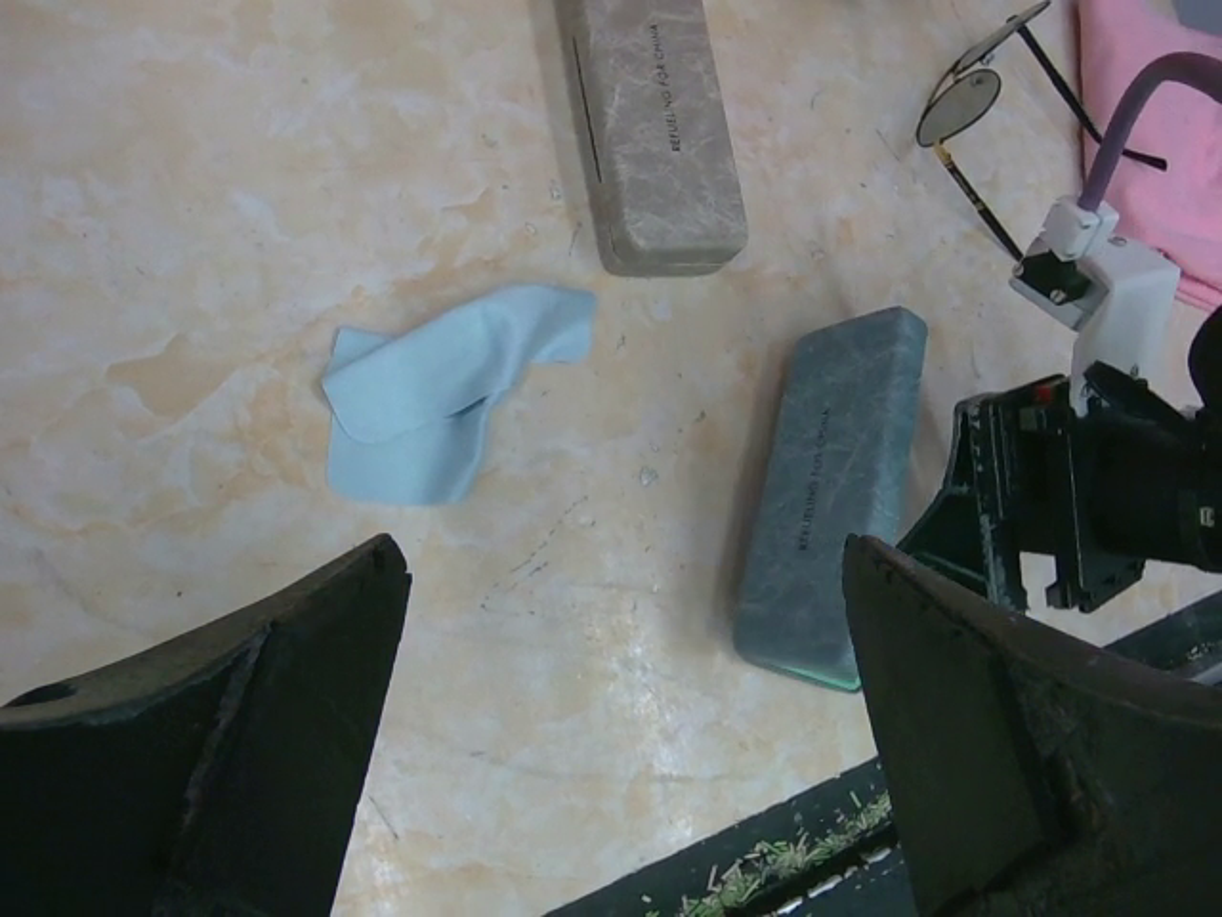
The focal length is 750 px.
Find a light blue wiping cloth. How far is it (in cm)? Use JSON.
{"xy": [413, 396], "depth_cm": 30.9}
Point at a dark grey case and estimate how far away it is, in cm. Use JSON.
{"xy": [846, 421], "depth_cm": 33.4}
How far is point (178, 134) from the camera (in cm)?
30.1
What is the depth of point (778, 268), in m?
0.41
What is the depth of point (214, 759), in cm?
8.1
